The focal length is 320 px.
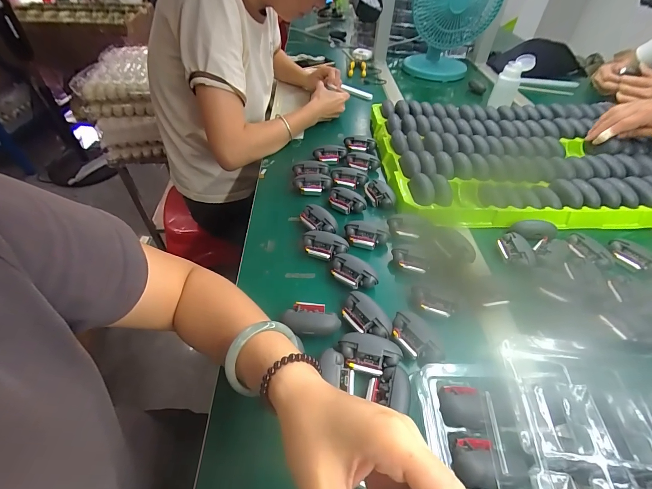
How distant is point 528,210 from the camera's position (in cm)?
47.9

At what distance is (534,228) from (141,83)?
1014mm

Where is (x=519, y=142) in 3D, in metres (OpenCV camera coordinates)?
(0.379, -0.199, 0.622)

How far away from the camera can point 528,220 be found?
1.548 ft

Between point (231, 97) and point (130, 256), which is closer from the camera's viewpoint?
point (130, 256)

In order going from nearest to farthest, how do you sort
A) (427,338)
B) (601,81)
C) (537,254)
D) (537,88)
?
(427,338)
(537,254)
(601,81)
(537,88)

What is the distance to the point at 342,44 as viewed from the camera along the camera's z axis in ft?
3.423

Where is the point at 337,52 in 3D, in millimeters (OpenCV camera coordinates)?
(38, -624, 1032)

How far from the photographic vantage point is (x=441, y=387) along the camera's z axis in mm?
298

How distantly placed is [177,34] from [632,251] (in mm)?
768

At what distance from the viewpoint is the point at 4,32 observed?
133.4 centimetres

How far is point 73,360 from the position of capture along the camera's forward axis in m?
0.228

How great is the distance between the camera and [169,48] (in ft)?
1.795

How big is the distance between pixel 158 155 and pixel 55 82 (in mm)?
1725

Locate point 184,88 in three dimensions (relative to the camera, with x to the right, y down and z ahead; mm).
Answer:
(-259, -286, 580)

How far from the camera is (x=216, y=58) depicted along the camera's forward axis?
497 millimetres

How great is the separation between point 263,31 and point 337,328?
23.57 inches

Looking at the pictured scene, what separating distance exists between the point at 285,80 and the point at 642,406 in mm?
871

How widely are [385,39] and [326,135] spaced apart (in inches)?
15.87

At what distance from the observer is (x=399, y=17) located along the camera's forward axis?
92.9 centimetres

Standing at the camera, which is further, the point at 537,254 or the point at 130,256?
the point at 537,254

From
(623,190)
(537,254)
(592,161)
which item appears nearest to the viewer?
(537,254)

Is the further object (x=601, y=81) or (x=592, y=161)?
(x=601, y=81)
